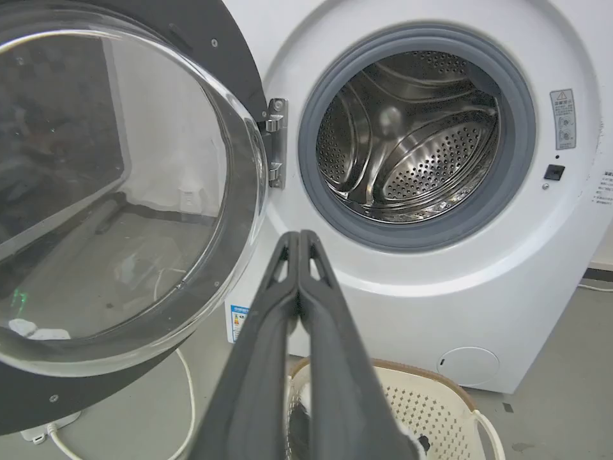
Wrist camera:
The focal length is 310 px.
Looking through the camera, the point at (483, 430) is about 576 mm away.
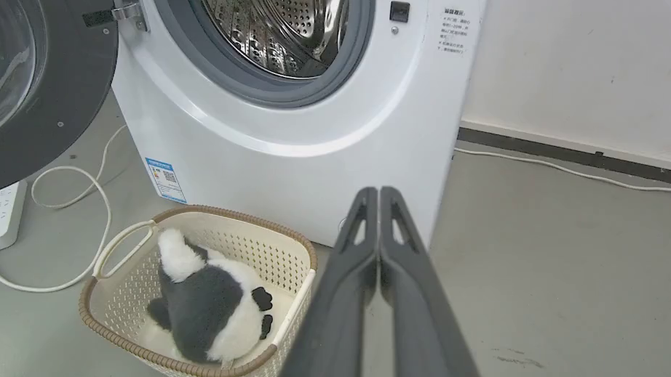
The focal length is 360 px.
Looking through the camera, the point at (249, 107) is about 595 mm away.
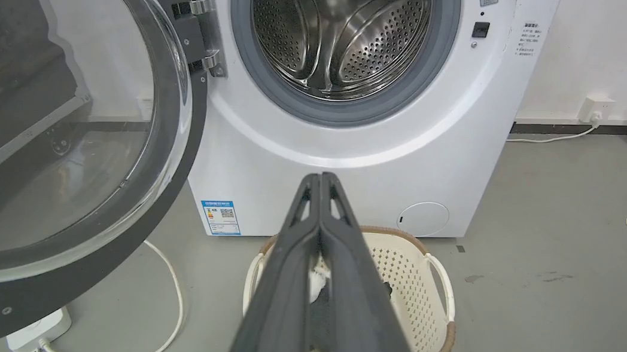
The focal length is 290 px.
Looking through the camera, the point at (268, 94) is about 500 mm away.
